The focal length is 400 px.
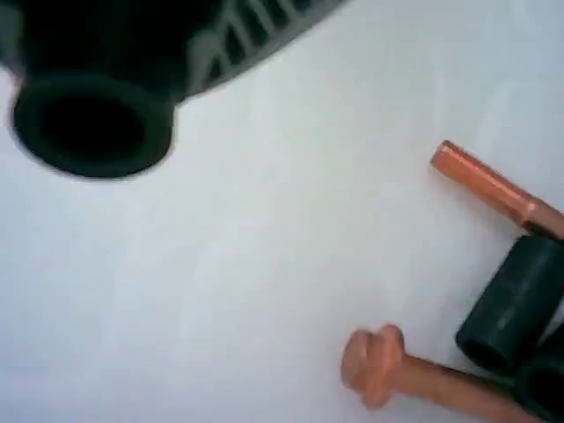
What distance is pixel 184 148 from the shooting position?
0.233 m

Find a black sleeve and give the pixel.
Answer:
(92, 126)
